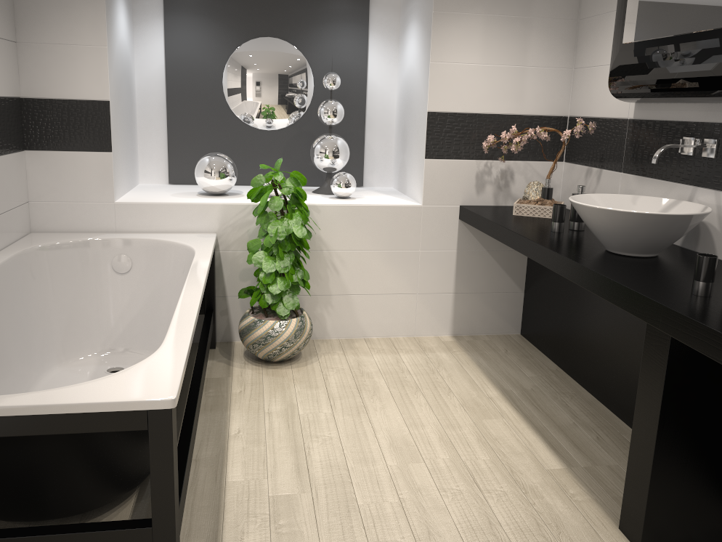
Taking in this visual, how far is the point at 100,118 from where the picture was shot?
3477 millimetres

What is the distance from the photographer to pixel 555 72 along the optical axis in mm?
3836

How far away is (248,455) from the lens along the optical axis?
2.68 metres

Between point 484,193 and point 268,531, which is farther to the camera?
point 484,193

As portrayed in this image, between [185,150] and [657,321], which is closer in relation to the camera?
[657,321]

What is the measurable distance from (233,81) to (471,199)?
1781mm

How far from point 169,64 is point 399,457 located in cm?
299

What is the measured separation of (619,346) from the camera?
10.2 ft

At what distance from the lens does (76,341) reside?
3465 mm

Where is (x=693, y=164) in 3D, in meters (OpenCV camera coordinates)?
(1.47, -0.47, 2.83)

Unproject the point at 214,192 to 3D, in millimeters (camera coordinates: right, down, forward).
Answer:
(-899, -484, 3936)

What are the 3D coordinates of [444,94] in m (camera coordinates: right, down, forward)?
(0.49, -1.04, 3.76)

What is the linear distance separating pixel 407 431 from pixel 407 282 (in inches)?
50.2

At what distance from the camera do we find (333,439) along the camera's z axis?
2828mm

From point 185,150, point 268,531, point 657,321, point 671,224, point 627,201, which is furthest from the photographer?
point 185,150

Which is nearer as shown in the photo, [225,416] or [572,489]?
[572,489]

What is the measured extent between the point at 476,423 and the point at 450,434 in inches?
7.0

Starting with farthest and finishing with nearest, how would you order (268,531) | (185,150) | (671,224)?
(185,150) → (671,224) → (268,531)

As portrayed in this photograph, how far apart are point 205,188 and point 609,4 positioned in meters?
2.53

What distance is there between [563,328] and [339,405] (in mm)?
1387

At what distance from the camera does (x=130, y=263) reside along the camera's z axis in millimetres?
3528

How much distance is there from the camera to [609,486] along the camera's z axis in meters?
2.56

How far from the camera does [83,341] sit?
3.49 metres
